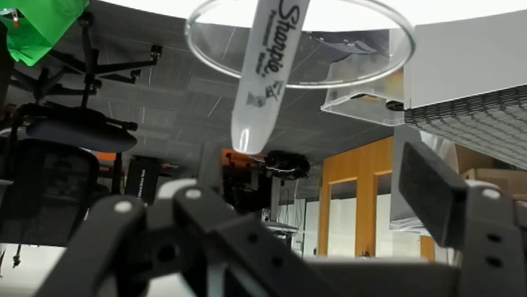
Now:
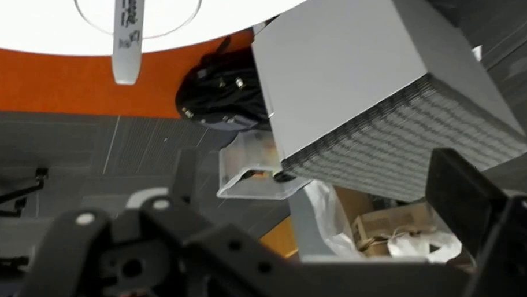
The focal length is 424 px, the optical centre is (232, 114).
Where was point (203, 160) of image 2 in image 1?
[314, 68]
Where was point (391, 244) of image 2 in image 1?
hidden
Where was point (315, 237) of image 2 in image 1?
hidden
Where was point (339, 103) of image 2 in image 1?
[503, 63]
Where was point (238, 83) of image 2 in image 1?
hidden
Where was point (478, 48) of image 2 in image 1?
out of view
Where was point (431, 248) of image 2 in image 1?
out of view
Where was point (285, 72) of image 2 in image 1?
hidden
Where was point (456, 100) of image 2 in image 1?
out of view
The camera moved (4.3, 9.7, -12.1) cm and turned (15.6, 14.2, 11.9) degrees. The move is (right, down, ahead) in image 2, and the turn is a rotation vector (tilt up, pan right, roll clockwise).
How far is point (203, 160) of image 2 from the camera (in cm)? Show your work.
Match in image 1: (314, 68)
Lens distortion: small
Without the rotation = (314, 68) rotated by (-15.6, -14.2, -11.9) degrees = (209, 179)
Parallax in y = 179 - 160 = 19 px
Pixels from centre = 179 - 114 = 65 px
Depth = (focal length × move down - pixels from centre × move ahead) / parallax = (424 × 9.7 - 65 × (-12.1)) / 19 = (4112.8 - (-786.5)) / 19 = 4899.3 / 19 = 257.9 cm
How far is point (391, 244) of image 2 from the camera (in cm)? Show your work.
Match in image 1: hidden, so can't triangulate
Depth by eye ≈ 216.7 cm
